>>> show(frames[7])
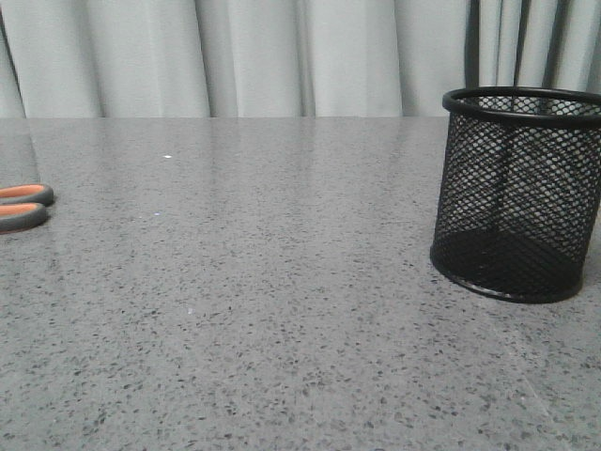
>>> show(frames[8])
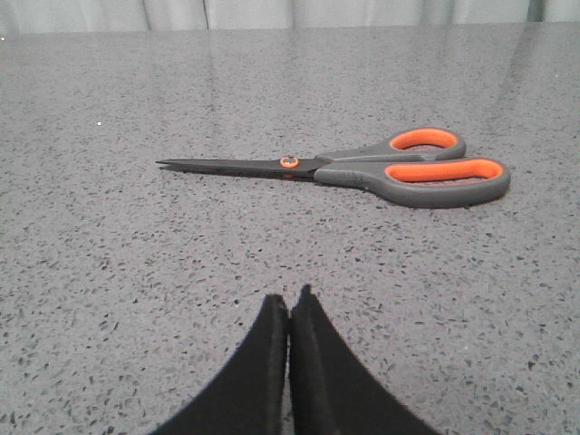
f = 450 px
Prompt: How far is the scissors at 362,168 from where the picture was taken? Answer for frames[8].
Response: 25.1 centimeters

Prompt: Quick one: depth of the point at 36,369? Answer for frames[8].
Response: 15.7 centimeters

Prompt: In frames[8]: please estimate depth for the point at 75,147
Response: 29.7 centimeters

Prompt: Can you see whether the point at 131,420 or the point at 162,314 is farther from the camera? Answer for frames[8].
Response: The point at 162,314

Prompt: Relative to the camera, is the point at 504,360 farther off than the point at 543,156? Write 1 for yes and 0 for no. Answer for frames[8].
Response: 0

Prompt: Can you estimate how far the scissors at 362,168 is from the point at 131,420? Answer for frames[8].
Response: 16.6 centimeters

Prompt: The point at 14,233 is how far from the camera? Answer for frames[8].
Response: 22.1 centimeters

